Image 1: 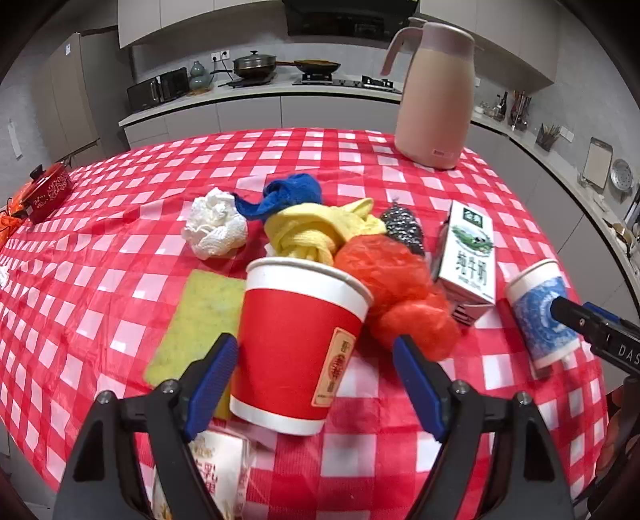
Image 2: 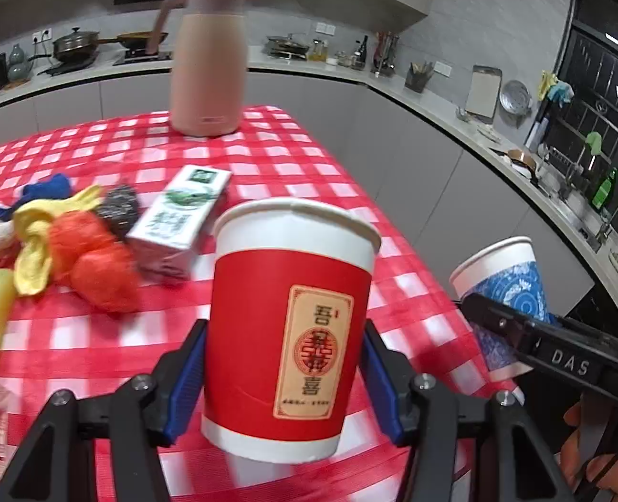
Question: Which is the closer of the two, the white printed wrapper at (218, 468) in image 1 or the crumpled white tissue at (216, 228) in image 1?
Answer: the white printed wrapper

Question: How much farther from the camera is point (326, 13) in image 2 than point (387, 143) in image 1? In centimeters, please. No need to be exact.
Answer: 129 centimeters

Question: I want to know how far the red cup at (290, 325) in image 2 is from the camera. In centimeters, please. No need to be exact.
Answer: approx. 9 centimeters

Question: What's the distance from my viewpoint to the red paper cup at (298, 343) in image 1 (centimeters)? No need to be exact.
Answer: approx. 11 centimeters

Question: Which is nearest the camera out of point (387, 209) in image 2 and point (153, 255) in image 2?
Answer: point (153, 255) in image 2

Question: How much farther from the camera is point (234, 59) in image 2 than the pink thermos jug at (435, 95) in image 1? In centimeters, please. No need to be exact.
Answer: 10 centimeters

